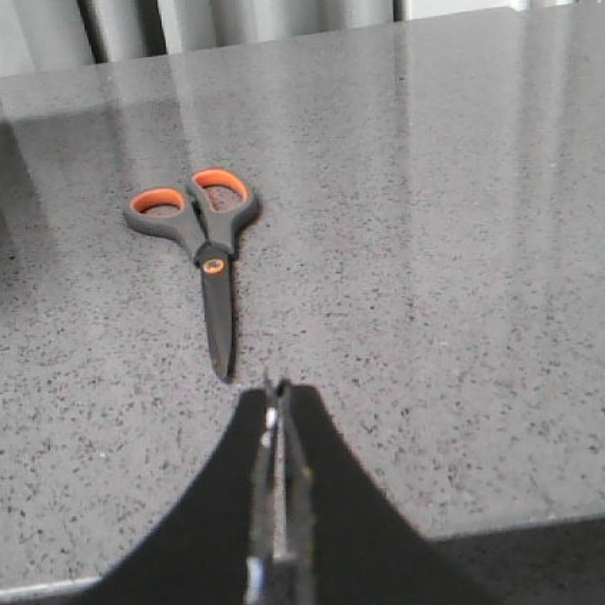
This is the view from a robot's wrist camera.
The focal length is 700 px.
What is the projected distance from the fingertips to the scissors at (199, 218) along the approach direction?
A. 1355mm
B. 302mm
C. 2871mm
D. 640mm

B.

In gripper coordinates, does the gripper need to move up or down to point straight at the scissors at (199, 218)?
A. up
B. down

B.

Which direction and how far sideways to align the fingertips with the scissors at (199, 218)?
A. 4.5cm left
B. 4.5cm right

A.

